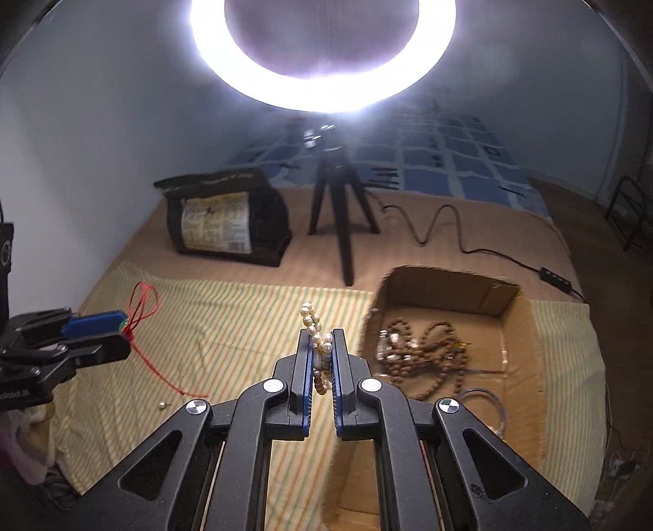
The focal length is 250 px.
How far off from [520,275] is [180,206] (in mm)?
573

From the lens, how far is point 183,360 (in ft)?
0.919

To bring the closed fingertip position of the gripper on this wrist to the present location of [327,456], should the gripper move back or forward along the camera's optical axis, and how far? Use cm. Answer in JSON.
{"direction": "forward", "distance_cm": 6.3}

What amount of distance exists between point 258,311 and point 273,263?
87mm

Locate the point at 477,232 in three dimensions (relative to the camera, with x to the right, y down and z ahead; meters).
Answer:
(0.268, -0.067, 0.368)

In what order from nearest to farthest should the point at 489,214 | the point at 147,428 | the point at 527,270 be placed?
the point at 147,428
the point at 527,270
the point at 489,214

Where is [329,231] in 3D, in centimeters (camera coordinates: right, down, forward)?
(1.3, -6.7, 41.8)

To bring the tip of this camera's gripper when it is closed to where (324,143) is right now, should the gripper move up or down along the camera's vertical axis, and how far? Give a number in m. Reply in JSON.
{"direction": "up", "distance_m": 0.182}

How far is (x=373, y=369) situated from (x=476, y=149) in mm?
820

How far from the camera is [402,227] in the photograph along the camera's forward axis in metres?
0.402

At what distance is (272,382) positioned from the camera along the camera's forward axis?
79mm

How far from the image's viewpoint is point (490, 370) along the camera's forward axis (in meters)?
0.213

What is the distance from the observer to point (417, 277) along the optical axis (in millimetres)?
258

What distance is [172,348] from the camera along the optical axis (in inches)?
11.56

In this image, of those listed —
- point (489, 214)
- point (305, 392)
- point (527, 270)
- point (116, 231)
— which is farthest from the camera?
point (116, 231)

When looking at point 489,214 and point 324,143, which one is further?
point 489,214

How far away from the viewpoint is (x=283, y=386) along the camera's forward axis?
0.249 feet

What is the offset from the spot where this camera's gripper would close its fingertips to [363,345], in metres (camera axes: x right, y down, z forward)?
(0.036, 0.027, 0.081)

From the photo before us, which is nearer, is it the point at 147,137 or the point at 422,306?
the point at 422,306

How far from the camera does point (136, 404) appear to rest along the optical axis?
0.235 m

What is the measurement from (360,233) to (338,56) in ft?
0.903

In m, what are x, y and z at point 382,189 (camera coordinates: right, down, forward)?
(0.129, -0.175, 0.503)

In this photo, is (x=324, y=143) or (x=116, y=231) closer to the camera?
(x=324, y=143)

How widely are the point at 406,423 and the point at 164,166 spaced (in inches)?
30.42

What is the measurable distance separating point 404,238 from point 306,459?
335 mm

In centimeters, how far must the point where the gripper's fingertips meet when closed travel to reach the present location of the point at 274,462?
16.9

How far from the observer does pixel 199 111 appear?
0.623 m
